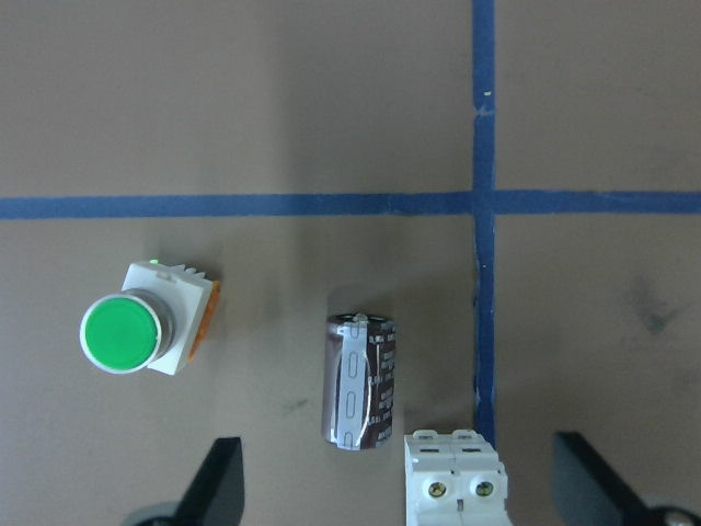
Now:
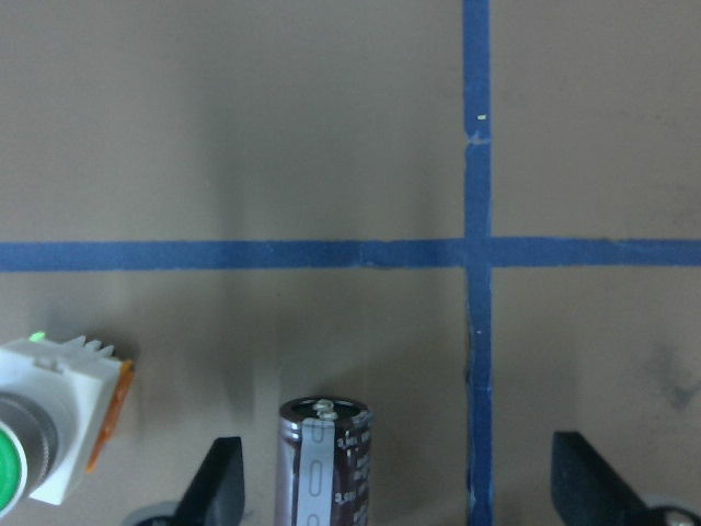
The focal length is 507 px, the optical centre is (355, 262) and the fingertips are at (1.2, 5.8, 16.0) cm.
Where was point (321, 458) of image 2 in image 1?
[357, 350]
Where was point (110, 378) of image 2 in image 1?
[207, 289]
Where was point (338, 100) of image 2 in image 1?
[373, 83]
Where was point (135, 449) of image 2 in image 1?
[220, 350]
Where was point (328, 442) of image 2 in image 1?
[362, 338]
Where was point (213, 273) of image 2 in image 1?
[276, 218]
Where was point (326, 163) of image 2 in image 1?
[363, 133]
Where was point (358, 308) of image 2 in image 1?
[387, 246]
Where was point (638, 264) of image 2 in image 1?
[619, 212]
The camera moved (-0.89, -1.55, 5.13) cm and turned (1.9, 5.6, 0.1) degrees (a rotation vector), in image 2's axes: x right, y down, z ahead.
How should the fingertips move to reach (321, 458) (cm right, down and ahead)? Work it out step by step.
Match in image 1: (357, 350)
Lens distortion: small
Corrected for the turn = (357, 350) rotated by (-1.9, -5.6, -0.1) degrees = (307, 368)
Shift in y = 368 − 458 = -90 px
Pixels from centre = 368 − 262 = 106 px
Depth = (focal length × move down − pixels from centre × move ahead) ÷ shift = (507 × (-1.55) − 106 × 5.13) ÷ (-90) = (-785.85 − 543.78) ÷ (-90) = -1329.63 ÷ (-90) = 14.8 cm
Right of the camera = (x − centre x) × depth ÷ focal length = (321 − 355) × 14.8 ÷ 507 = -1.0 cm
Down from the camera = (y − centre y) × depth ÷ focal length = (458 − 262) × 14.8 ÷ 507 = 5.7 cm
Offset = (right, down, depth) − fingertips = (-1.0, 5.7, 14.8) − (1.2, 5.8, 16.0) = (-2.2, -0.1, -1.2) cm
Between the fingers? maybe
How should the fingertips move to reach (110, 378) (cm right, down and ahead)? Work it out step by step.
Match in image 1: (207, 289)
Lens distortion: small
Corrected for the turn = (207, 289) rotated by (-1.9, -5.6, -0.1) degrees = (151, 307)
Shift in y = 307 − 378 = -71 px
Pixels from centre = 307 − 262 = 45 px
Depth = (focal length × move down − pixels from centre × move ahead) ÷ shift = (507 × (-1.55) − 45 × 5.13) ÷ (-71) = (-785.85 − 230.85) ÷ (-71) = -1016.7 ÷ (-71) = 14.3 cm
Right of the camera = (x − centre x) × depth ÷ focal length = (110 − 355) × 14.3 ÷ 507 = -6.9 cm
Down from the camera = (y − centre y) × depth ÷ focal length = (378 − 262) × 14.3 ÷ 507 = 3.3 cm
Offset = (right, down, depth) − fingertips = (-6.9, 3.3, 14.3) − (1.2, 5.8, 16.0) = (-8.1, -2.5, -1.7) cm
Between the fingers? no
